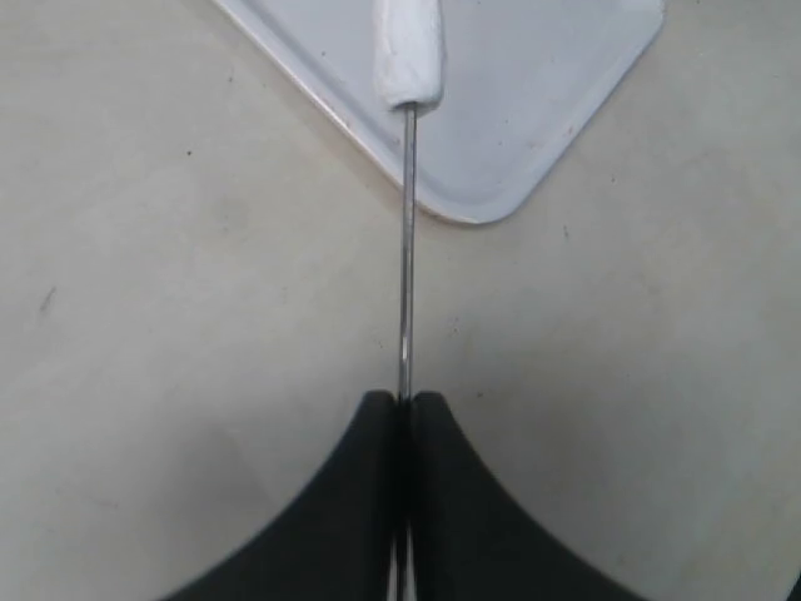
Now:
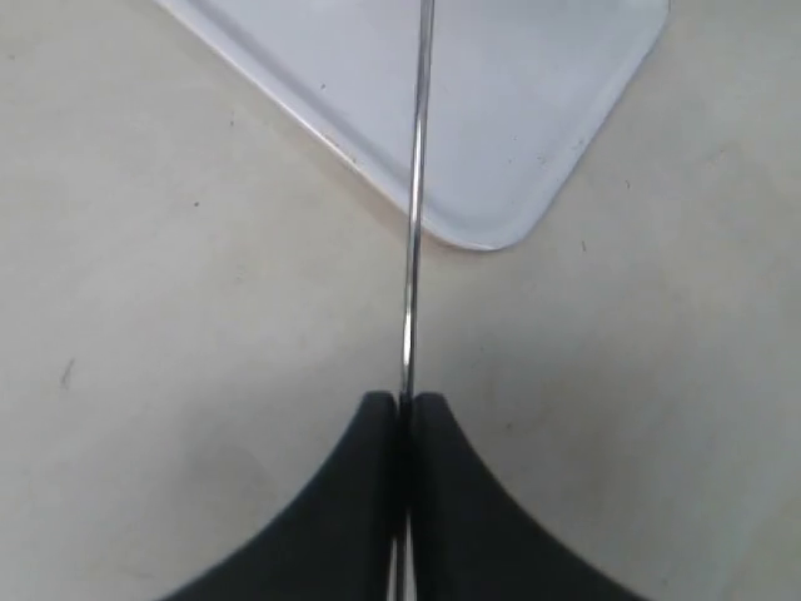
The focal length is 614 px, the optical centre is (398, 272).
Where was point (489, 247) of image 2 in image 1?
[476, 220]
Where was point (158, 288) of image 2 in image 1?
[146, 229]
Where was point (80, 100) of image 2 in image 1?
[83, 42]
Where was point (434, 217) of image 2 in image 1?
[424, 187]
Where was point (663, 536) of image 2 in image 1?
[629, 515]
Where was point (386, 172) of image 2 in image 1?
[379, 139]
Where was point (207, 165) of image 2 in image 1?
[203, 116]
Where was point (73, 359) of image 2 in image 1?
[56, 289]
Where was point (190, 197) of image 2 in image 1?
[185, 145]
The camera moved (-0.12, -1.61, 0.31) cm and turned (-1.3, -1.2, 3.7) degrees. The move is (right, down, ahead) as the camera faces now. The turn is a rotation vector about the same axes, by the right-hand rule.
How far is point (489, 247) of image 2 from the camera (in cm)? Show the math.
Match in image 1: (476, 220)
Lens distortion: small
With the camera's turn undone = (476, 220) rotated by (1.3, 1.2, -3.7) degrees = (485, 200)
Disparity in y = 200 − 247 = -47 px
Pixels from centre = 200 − 272 = -72 px
Depth = (focal length × move down − pixels from centre × move ahead) / disparity = (614 × (-1.61) − (-72) × 0.31) / (-47) = (-988.54 − (-22.32)) / (-47) = -966.22 / (-47) = 20.6 cm
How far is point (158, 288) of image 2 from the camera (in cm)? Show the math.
Match in image 1: (146, 229)
Lens distortion: small
With the camera's turn undone = (146, 229) rotated by (1.3, 1.2, -3.7) degrees = (158, 231)
Disparity in y = 231 − 288 = -57 px
Pixels from centre = 231 − 272 = -41 px
Depth = (focal length × move down − pixels from centre × move ahead) / disparity = (614 × (-1.61) − (-41) × 0.31) / (-57) = (-988.54 − (-12.71)) / (-57) = -975.83 / (-57) = 17.1 cm
